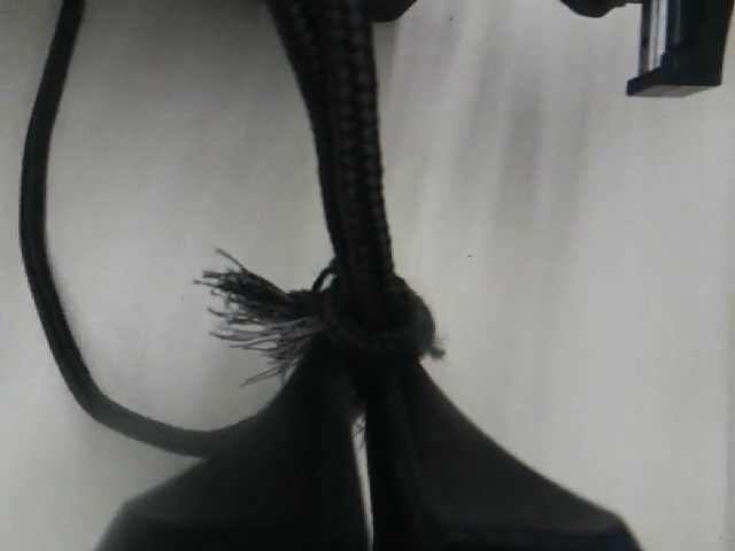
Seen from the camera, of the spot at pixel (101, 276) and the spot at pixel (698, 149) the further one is the spot at pixel (698, 149).
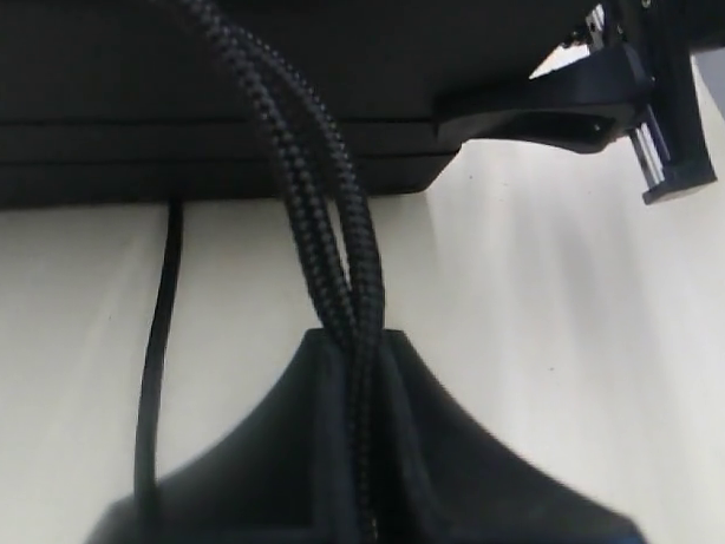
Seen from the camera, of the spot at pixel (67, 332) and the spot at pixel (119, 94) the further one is the spot at pixel (67, 332).
